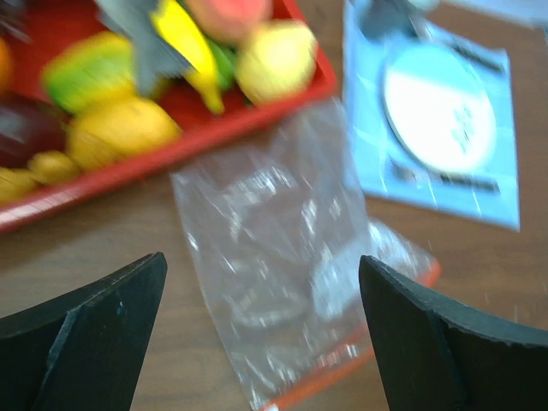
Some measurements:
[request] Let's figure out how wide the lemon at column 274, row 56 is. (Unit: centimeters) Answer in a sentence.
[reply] For the lemon at column 274, row 56, the width is 8.8 centimeters.
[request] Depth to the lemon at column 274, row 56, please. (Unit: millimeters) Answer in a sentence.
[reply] The distance from the camera to the lemon at column 274, row 56 is 312 millimeters.
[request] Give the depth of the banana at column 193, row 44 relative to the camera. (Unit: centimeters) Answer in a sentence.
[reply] Looking through the camera, the banana at column 193, row 44 is about 29.6 centimeters away.
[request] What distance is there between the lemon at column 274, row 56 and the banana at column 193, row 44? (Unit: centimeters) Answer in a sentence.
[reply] The distance separating the lemon at column 274, row 56 and the banana at column 193, row 44 is roughly 7.4 centimeters.
